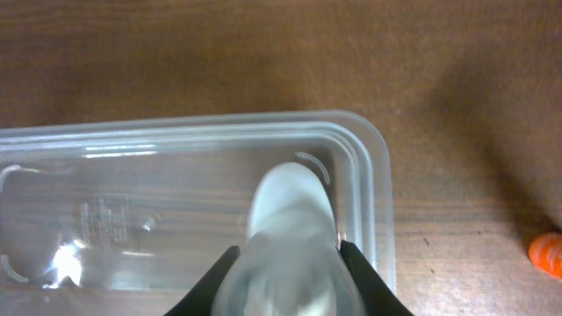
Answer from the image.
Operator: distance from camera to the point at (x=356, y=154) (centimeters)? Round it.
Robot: Depth: 20 cm.
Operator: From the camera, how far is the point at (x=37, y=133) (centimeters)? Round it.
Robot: 24 cm.
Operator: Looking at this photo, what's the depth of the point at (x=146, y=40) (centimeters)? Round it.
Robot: About 22 cm.
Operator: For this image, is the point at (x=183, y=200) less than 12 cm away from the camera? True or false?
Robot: False.
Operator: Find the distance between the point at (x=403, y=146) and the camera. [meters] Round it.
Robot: The point at (x=403, y=146) sits about 0.20 m away.
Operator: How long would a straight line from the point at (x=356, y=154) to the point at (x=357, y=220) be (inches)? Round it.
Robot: Best guess: 2 in.
